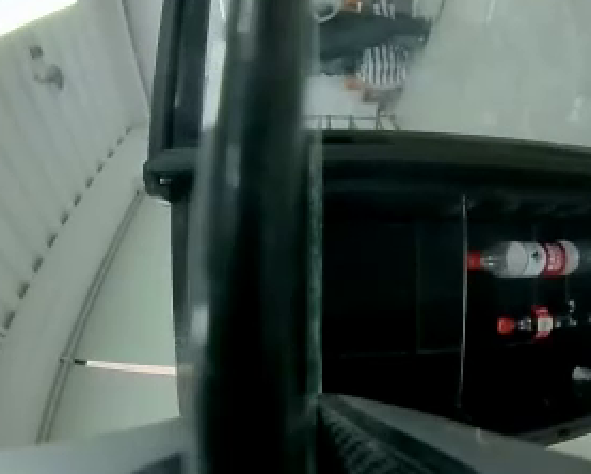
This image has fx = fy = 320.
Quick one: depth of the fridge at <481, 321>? Looks like 0.52 m.
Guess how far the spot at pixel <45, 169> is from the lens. 2.21 m, roughly.
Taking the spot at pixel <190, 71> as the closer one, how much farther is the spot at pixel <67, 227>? The spot at pixel <67, 227> is 2.17 m farther back.
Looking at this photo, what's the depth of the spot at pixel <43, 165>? About 2.18 m.
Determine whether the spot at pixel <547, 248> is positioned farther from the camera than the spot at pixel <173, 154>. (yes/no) yes
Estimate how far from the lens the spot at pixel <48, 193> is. It's roughly 2.25 m from the lens.
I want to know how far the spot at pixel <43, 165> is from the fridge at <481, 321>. Estimated: 2.96 m.
